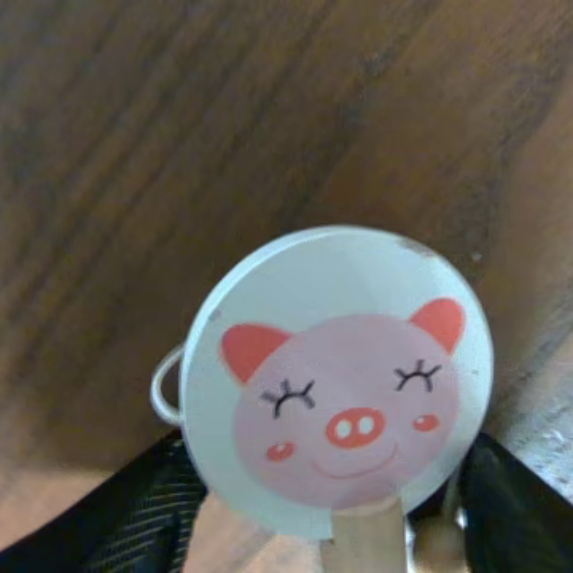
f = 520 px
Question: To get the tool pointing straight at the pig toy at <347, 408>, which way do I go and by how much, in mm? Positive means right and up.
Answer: (+4, +20)

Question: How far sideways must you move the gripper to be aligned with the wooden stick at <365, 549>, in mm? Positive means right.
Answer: +7

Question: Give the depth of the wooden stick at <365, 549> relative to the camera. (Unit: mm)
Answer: 86

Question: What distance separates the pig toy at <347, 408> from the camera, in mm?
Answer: 81

